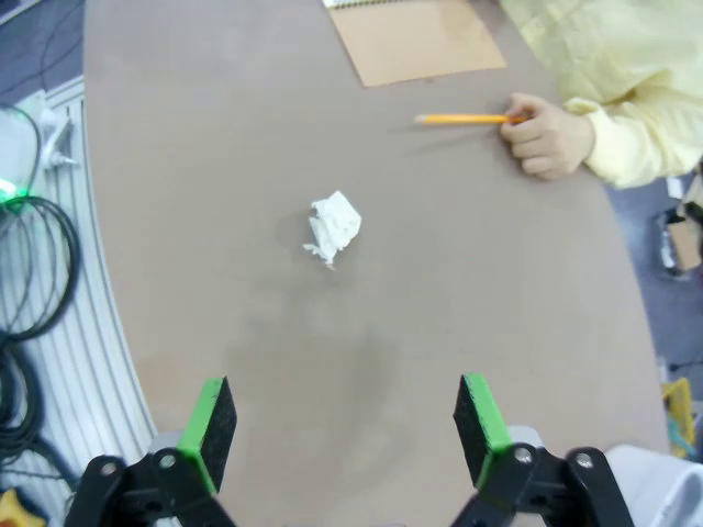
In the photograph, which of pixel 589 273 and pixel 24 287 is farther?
pixel 24 287

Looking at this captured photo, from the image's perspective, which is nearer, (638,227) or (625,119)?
(625,119)

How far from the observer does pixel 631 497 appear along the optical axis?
0.300 metres

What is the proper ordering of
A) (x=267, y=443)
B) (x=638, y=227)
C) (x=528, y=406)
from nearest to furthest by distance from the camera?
(x=267, y=443) → (x=528, y=406) → (x=638, y=227)

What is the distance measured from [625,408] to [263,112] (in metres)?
0.567

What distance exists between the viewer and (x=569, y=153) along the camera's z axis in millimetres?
388

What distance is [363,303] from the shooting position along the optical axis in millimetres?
384

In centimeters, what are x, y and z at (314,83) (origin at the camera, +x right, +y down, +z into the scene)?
(-4.1, -21.4, 41.3)

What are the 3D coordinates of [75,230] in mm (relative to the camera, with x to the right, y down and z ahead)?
(-403, -65, 485)

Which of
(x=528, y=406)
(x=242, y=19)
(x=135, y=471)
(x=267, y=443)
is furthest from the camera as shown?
(x=242, y=19)

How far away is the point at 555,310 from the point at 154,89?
0.525 m

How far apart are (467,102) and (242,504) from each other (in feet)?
1.668

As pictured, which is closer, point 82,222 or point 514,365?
point 514,365

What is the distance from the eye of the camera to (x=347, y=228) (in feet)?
1.220

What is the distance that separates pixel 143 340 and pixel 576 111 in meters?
0.577

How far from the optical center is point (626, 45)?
1.265ft

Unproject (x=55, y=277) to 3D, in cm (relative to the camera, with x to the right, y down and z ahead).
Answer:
(-43.0, 0.4, 46.9)

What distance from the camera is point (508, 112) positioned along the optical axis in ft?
1.414

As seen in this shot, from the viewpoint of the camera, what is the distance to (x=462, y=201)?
1.356 ft

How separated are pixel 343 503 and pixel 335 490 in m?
0.017

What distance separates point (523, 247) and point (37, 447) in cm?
72.3

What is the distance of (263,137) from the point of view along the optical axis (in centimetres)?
39.6

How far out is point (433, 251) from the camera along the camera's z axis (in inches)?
15.78
